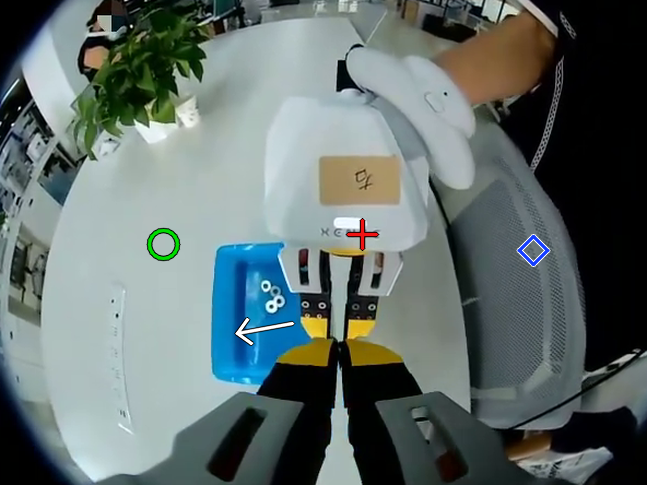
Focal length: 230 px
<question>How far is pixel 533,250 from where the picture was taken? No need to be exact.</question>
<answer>approximately 21 centimeters</answer>
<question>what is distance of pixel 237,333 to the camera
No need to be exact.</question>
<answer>approximately 28 centimeters</answer>
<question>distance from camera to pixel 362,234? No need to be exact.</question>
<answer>approximately 7 centimeters</answer>
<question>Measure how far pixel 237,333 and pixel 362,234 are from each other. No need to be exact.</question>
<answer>approximately 27 centimeters</answer>
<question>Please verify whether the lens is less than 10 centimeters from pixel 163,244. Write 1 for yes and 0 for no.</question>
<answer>0</answer>
